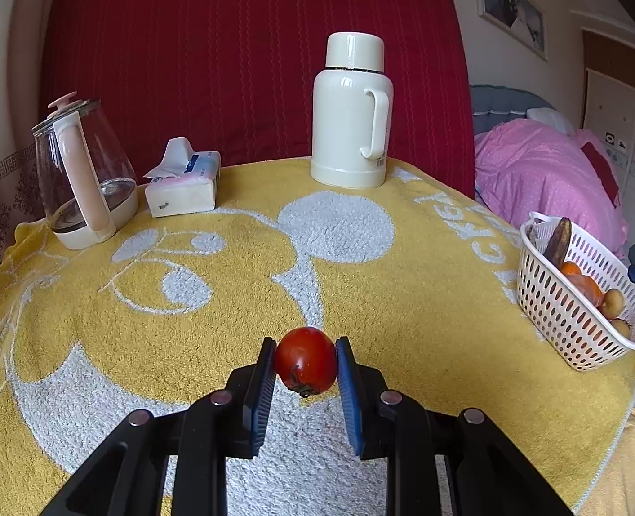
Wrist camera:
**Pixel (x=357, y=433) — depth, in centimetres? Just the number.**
6.6

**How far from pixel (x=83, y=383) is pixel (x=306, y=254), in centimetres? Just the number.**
23.2

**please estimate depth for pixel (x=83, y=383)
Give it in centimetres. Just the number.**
13.4

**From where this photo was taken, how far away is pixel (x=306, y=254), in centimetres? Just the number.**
26.9

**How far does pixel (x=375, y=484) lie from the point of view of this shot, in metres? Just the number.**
0.108

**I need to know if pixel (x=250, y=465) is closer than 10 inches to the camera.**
yes

